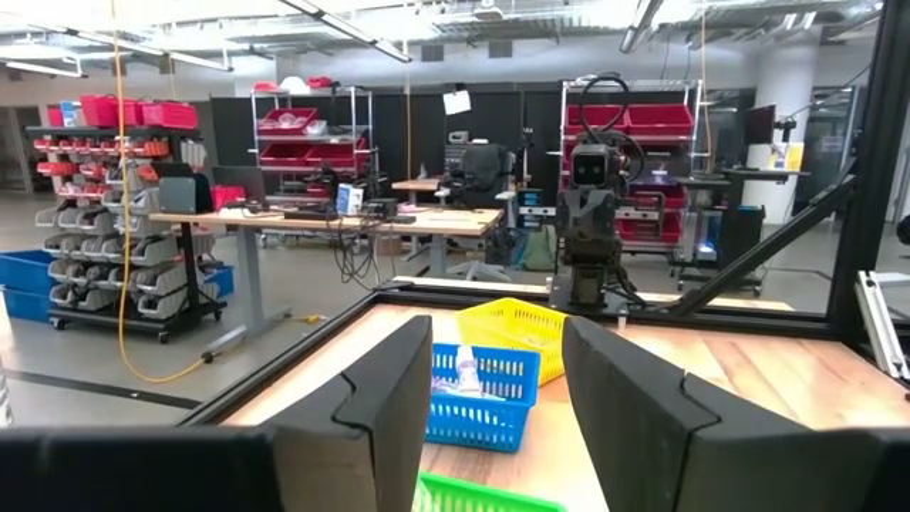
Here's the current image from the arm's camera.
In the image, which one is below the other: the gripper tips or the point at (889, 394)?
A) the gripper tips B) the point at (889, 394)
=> B
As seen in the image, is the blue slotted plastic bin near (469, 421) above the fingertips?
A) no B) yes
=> A
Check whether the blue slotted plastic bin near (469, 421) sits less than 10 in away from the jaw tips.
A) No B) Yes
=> A
